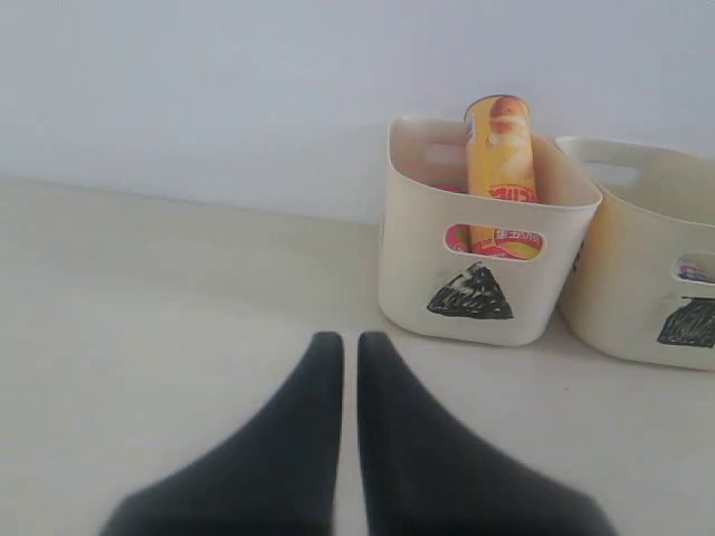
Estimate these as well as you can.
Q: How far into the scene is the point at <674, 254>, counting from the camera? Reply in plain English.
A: It's 14.0 in away.
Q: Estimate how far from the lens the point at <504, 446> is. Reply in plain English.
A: About 13.0 in from the camera.
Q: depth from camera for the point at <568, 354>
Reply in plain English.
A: It's roughly 16.9 in from the lens.
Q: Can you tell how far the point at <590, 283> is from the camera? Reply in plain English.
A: Roughly 16.3 in.
